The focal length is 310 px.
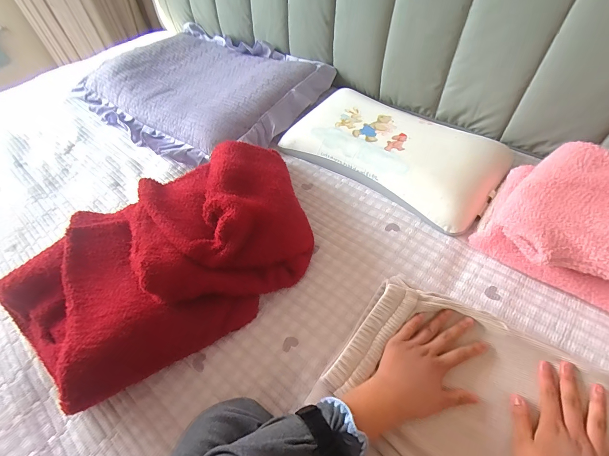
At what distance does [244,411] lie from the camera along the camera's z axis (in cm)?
38.5

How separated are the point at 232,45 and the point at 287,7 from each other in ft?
0.826

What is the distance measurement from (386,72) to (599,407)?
0.765 metres

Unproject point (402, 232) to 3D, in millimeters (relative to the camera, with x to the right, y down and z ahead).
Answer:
(191, 9, 596)

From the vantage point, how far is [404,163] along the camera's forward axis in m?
0.627

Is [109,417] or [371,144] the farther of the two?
[371,144]

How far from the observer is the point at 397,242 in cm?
58.4

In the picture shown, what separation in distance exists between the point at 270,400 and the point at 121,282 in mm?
292

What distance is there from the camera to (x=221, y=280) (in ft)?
1.542

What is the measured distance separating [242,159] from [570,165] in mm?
563

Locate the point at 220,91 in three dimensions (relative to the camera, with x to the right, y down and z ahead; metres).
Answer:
(-0.236, -0.382, 0.858)

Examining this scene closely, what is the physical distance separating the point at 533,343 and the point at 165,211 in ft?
1.895

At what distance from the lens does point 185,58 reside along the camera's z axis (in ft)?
3.325

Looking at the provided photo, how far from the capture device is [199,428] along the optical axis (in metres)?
0.364

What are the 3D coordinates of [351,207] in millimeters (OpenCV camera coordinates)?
(100, -45, 653)

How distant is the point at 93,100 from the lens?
994 millimetres

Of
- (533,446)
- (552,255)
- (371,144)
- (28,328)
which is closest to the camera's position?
(533,446)

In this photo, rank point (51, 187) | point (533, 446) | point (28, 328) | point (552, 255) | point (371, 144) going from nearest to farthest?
point (533, 446) → point (552, 255) → point (28, 328) → point (371, 144) → point (51, 187)

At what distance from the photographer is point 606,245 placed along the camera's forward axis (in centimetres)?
41.9

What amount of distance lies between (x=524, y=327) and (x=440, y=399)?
19.9cm

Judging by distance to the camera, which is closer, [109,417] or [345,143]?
[109,417]

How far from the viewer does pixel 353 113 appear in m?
0.757

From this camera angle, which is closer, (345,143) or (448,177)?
(448,177)
